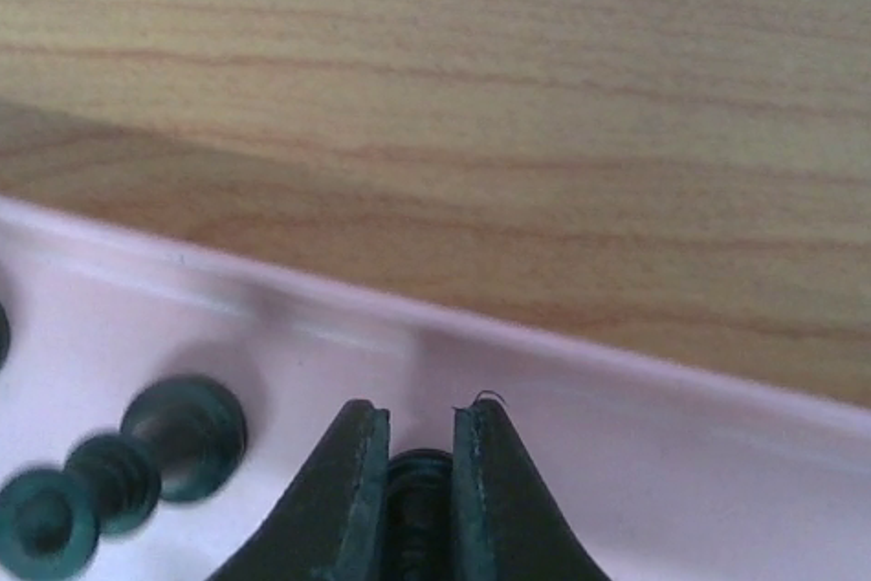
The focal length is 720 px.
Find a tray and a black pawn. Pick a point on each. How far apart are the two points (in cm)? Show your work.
Tray: at (739, 504), depth ≈ 10.0 cm
Black pawn: at (178, 446), depth ≈ 9.6 cm
Gap across the image ≈ 7.8 cm
Depth gap = 10.0 - 9.6 = 0.4 cm
Straight-line distance = √(gap across the image² + depth gap²) = √(7.8² + 0.4²) = 7.8 cm
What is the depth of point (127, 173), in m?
0.119
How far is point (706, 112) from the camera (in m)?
0.109
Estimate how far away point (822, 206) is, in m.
0.106
